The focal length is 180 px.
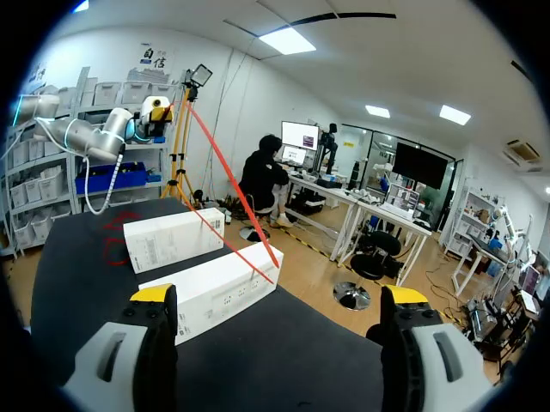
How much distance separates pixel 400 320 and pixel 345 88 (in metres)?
4.052

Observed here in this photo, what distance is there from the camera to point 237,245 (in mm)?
1896

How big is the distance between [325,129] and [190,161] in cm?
394.5

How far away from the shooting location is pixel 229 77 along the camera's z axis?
2185 millimetres

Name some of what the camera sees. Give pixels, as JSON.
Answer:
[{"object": "tape", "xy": [233, 181]}]

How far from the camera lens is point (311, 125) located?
7.291 feet

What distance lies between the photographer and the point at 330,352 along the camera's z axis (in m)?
0.254

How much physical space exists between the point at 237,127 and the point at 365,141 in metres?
4.091

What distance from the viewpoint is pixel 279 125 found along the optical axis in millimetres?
3427

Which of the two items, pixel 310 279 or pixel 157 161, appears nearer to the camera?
pixel 310 279

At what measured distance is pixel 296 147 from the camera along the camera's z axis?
249.5cm

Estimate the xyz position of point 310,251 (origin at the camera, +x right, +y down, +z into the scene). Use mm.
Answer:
(367, 487, 2085)

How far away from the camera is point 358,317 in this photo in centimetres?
118.4

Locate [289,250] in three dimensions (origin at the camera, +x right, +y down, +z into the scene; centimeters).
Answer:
(10.8, 45.6, 201.1)

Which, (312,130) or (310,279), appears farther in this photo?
(312,130)

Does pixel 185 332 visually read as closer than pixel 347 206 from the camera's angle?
Yes

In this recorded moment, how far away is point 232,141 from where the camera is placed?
2742 millimetres

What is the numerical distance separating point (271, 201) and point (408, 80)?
8.829 feet
